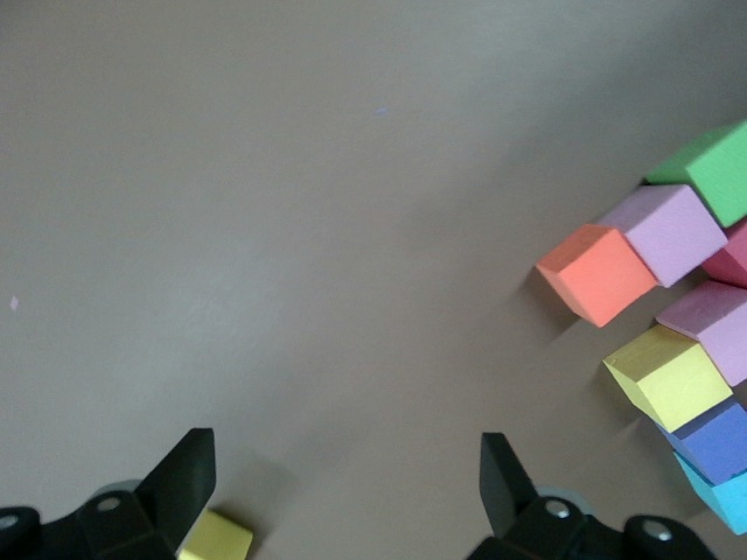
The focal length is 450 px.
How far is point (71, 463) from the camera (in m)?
0.478
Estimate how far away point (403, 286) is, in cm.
43.3
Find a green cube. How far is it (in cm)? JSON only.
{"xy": [712, 163], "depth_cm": 35.0}
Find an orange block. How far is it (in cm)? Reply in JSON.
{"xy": [595, 271], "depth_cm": 36.7}
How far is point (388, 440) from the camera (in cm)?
46.5
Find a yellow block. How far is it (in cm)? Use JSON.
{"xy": [665, 372], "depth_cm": 38.6}
